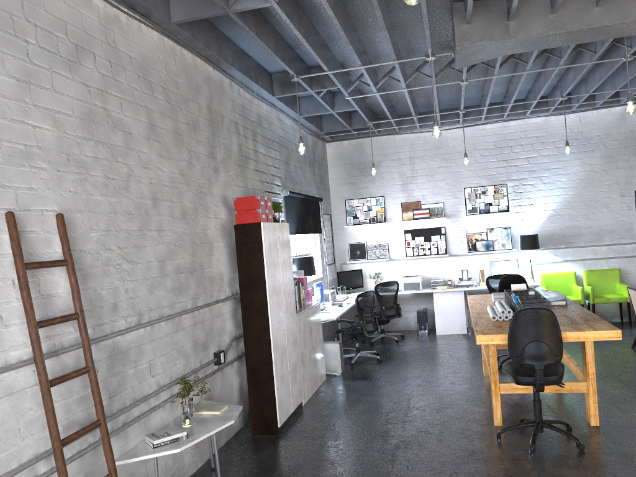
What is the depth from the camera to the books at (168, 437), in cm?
383.3
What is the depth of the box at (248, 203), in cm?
538.7
